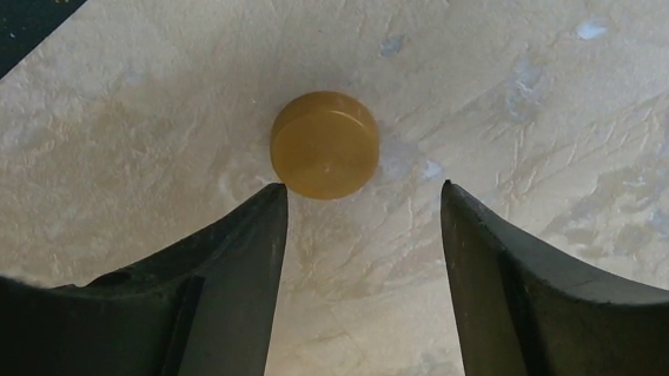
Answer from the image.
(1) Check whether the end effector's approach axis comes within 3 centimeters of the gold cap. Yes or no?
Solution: Yes
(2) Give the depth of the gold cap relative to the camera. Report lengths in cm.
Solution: 16.3 centimeters
